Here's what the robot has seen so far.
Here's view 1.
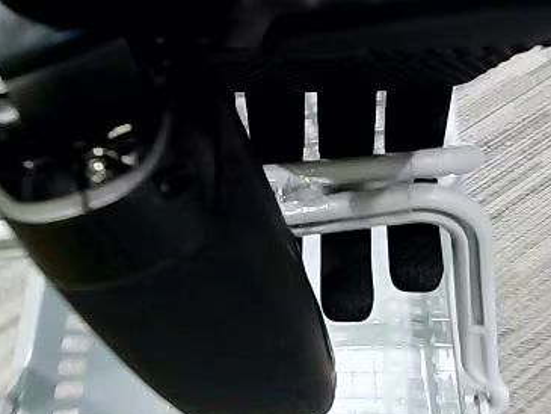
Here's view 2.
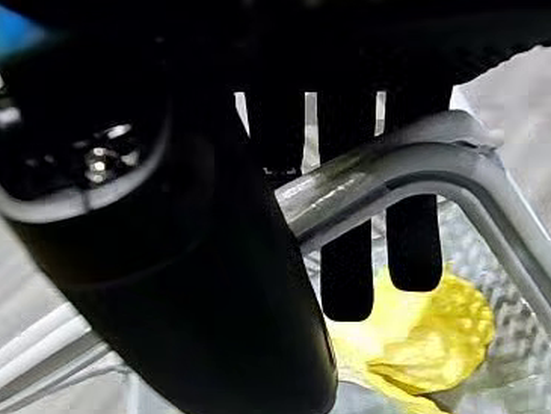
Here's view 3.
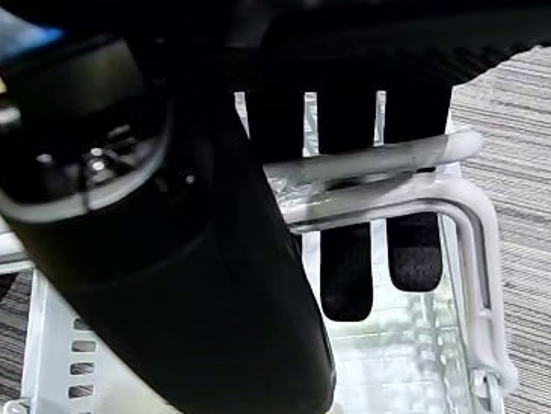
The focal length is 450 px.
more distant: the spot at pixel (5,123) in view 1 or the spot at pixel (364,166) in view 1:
the spot at pixel (364,166) in view 1
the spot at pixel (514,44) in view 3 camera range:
60 millimeters
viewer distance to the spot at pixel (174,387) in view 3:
72 millimeters
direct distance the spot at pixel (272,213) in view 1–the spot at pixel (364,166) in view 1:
31 millimeters
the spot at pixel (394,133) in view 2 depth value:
93 millimeters
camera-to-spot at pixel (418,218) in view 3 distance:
118 millimeters
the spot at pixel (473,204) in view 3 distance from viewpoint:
111 millimeters
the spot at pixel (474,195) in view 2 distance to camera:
98 millimeters
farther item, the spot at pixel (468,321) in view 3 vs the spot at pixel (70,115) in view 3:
the spot at pixel (468,321) in view 3
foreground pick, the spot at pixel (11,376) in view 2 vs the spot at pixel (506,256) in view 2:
the spot at pixel (506,256) in view 2
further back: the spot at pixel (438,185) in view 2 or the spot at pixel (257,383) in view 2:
the spot at pixel (438,185) in view 2
